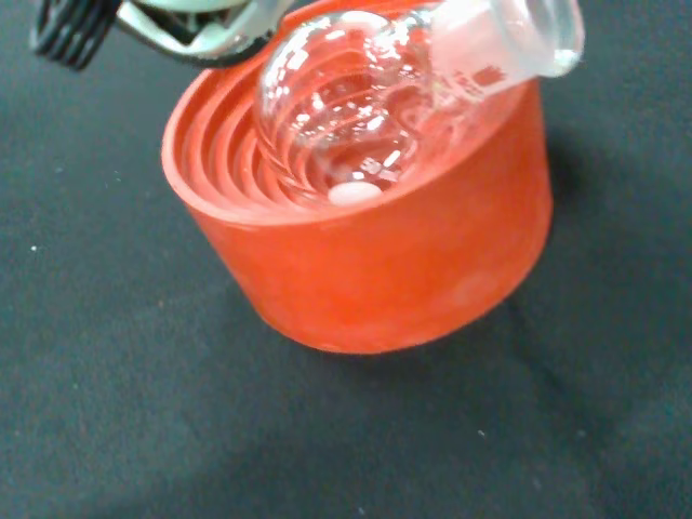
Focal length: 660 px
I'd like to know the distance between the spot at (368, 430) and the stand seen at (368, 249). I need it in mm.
About 45mm.

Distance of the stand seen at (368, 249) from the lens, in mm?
About 142mm.

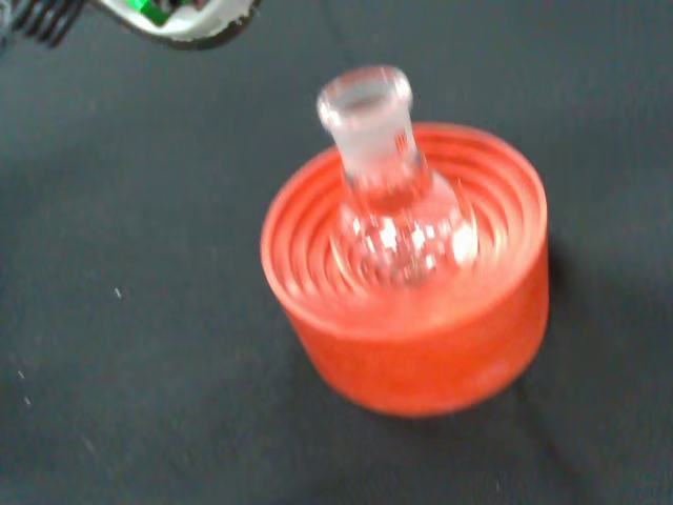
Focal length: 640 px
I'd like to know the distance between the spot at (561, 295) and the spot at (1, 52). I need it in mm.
About 439mm.

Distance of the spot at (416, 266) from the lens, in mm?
About 199mm.

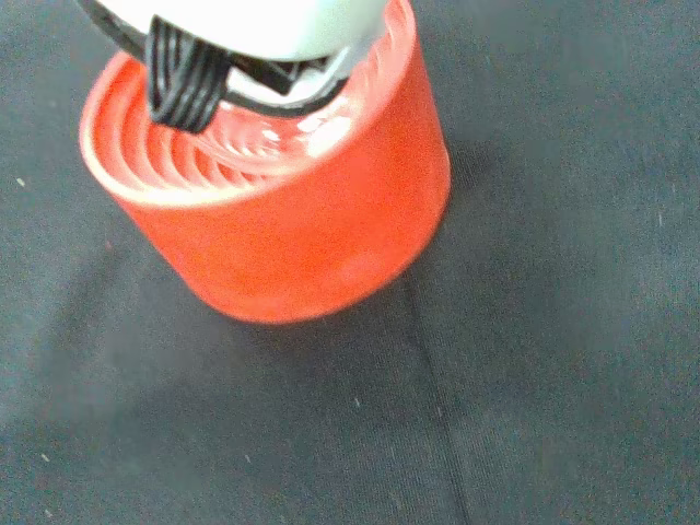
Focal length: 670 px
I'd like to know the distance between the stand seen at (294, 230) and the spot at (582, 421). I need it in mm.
About 79mm.

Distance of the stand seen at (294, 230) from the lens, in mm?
About 157mm.

